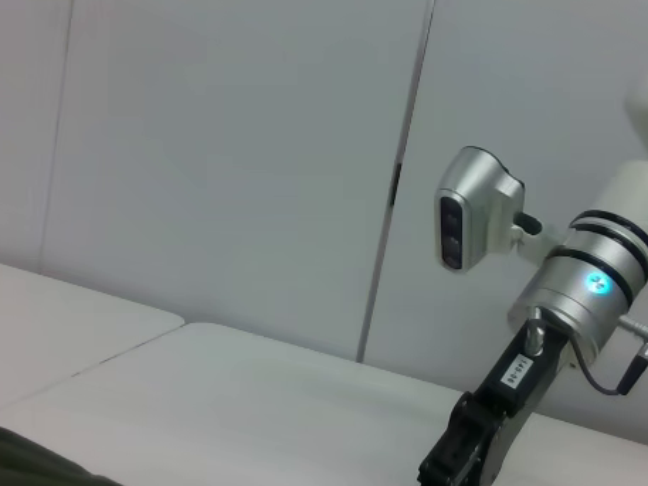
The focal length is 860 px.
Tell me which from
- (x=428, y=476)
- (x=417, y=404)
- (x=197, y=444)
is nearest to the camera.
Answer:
(x=428, y=476)

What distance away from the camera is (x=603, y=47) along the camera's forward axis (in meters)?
0.741

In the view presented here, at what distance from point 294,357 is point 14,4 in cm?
46.4

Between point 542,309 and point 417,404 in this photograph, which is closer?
point 542,309

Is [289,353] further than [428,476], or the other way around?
[289,353]

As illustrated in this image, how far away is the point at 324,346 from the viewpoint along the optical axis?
842 millimetres

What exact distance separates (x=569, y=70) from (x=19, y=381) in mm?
515

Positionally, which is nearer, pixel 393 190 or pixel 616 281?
pixel 616 281

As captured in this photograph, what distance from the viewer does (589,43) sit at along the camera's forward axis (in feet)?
2.441

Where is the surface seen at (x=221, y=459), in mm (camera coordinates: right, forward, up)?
(-68, 573, -144)

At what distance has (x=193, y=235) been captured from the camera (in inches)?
34.12

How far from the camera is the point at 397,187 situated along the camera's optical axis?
2.638ft

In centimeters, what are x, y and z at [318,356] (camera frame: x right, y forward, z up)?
(-0.6, 82.6, -10.8)

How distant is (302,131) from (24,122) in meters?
0.306

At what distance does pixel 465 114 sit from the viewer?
778mm

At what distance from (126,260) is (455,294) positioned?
0.339 m

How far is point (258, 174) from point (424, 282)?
0.190 m

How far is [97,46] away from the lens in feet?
2.834

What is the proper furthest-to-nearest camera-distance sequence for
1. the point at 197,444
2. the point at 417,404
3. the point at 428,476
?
the point at 417,404 → the point at 197,444 → the point at 428,476

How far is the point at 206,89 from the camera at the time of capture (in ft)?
2.756

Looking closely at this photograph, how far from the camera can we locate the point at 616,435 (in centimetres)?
77.9

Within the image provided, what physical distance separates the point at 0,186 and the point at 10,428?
427mm

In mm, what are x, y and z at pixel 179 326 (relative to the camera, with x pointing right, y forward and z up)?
(-140, 834, -81)
